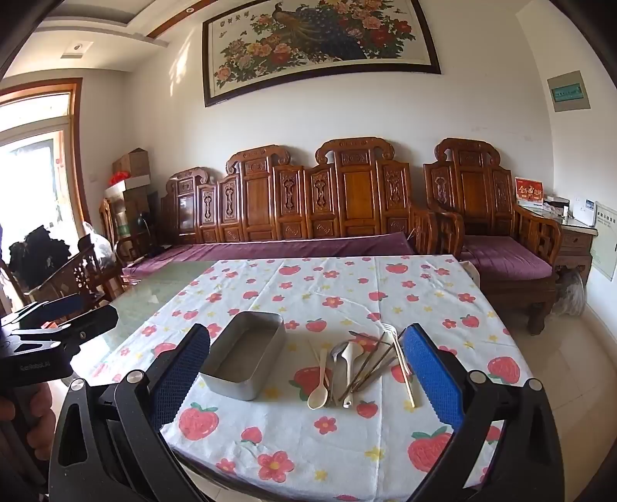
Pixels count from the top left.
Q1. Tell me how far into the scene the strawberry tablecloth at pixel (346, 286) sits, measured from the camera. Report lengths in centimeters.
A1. 71.2 cm

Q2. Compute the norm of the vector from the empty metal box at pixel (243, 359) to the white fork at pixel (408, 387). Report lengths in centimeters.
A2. 33.4 cm

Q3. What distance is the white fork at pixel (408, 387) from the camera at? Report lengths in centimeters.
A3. 34.2 cm

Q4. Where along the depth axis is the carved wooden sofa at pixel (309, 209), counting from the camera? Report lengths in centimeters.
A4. 156.8 cm

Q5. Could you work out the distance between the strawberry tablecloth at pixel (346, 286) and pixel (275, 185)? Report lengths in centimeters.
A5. 113.0 cm

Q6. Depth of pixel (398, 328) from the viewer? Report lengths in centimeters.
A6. 50.0 cm

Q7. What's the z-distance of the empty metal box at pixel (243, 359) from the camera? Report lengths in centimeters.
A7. 46.4 cm

